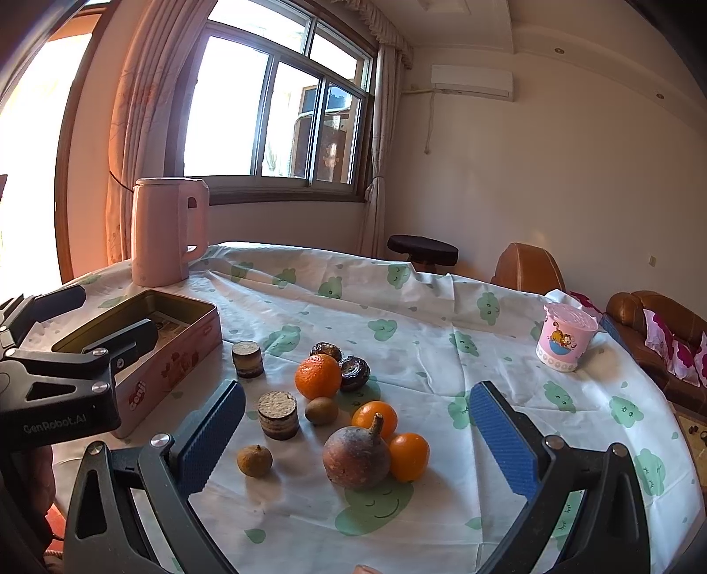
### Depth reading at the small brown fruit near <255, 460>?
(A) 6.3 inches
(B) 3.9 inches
(A)

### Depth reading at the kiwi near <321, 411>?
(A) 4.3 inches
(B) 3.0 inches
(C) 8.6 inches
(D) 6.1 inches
(C)

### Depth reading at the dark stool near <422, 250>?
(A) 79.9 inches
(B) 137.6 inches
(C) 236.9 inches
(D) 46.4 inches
(A)

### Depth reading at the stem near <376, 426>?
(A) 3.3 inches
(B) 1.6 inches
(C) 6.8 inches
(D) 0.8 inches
(C)

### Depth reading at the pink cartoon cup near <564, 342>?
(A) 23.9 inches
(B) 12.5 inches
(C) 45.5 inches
(B)

